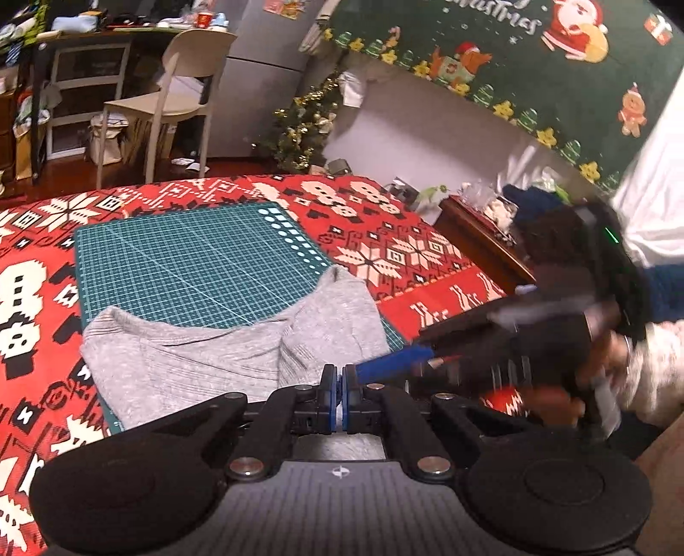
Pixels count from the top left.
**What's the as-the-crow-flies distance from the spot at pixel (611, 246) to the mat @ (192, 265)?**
0.359 m.

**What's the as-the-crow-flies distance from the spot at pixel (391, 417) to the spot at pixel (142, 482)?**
0.068 m.

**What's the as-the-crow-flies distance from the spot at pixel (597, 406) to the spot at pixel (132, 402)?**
0.310 m.

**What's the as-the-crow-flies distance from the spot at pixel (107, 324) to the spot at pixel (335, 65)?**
1.705 m.

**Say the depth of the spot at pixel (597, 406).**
0.156 m.

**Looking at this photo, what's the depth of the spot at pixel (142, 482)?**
0.047 m.

